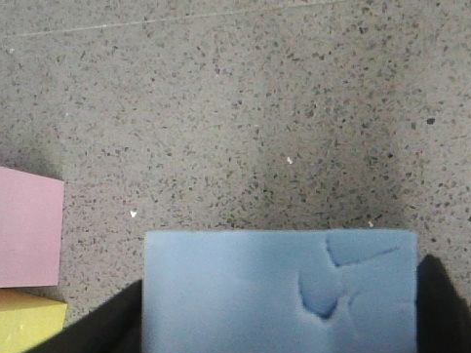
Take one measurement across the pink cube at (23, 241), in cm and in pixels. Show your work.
Physical size: about 5.8 cm
Edge pixels: (23, 173), (23, 286)
Size in the image = 286 - 173 = 113 px
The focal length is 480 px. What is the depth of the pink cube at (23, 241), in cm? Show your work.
Depth = focal length * physical size / size in the image = 480 * 5.8 / 113 = 24.6 cm
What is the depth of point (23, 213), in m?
0.249
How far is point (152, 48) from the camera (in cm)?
26.9
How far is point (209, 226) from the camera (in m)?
0.245
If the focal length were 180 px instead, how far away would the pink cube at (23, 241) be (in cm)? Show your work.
Depth = focal length * physical size / size in the image = 180 * 5.8 / 113 = 9.2 cm
